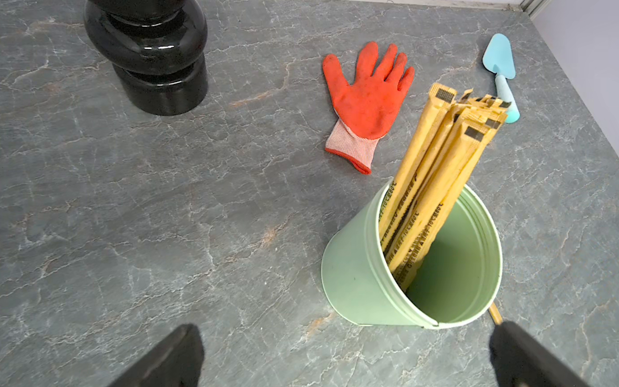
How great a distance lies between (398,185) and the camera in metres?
0.210

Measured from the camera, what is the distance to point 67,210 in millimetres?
317

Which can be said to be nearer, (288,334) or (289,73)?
(288,334)

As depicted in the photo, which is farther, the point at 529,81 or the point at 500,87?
the point at 529,81

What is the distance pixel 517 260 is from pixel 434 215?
283mm

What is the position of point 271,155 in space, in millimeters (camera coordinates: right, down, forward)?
(-45, -46, 379)

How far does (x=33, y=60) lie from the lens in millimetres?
361

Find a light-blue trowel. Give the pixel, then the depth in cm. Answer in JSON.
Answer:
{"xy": [500, 64], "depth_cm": 52.5}

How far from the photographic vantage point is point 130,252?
315 mm

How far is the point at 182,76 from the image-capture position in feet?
1.077

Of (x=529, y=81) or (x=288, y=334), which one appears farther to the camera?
(x=529, y=81)

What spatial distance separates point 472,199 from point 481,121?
0.064 meters

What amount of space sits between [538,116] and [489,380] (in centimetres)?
44.0

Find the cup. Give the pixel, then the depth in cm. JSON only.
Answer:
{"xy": [365, 272], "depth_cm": 21.7}

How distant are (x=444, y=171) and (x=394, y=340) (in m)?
0.219

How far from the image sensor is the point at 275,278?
330 millimetres

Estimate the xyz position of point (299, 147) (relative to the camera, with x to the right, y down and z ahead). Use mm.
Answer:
(-11, -57, 390)

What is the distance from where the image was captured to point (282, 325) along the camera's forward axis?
1.039 ft

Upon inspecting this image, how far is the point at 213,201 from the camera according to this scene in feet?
1.136
